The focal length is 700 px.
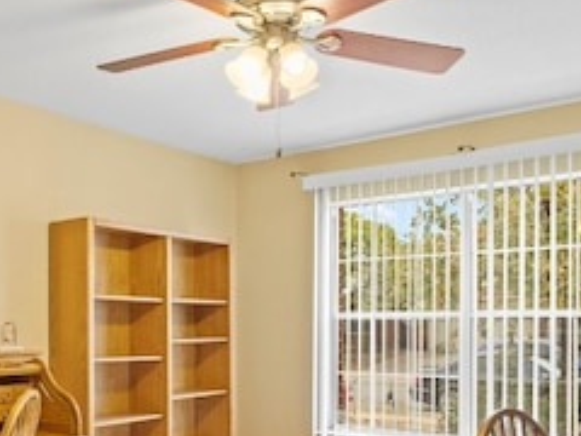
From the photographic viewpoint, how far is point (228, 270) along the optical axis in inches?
192

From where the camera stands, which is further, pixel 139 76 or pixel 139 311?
pixel 139 311

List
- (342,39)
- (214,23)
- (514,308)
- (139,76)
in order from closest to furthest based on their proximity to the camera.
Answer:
1. (342,39)
2. (214,23)
3. (139,76)
4. (514,308)

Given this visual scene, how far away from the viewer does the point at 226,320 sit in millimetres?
4826

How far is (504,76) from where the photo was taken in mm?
3839

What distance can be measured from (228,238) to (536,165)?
2135 millimetres

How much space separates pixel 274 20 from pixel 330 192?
2606 mm

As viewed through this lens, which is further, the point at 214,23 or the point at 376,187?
the point at 376,187

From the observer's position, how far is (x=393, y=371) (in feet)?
15.3

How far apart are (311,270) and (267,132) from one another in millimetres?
1029

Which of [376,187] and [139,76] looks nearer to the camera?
[139,76]

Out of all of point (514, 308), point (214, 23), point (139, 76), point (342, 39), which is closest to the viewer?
point (342, 39)

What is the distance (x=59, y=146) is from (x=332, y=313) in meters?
2.15

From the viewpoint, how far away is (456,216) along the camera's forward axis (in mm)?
4540

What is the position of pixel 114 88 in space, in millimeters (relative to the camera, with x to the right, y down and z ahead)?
(-944, -664, 3773)

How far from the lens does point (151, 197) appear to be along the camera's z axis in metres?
4.78

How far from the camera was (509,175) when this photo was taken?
437cm

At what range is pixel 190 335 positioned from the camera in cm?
487

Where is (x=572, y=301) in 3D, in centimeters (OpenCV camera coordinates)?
(153, 49, 408)

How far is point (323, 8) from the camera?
237 cm

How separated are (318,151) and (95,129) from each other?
5.31 ft

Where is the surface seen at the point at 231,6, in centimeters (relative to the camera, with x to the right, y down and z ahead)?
(-21, -65, 237)

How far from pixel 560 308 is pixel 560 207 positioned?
57 centimetres
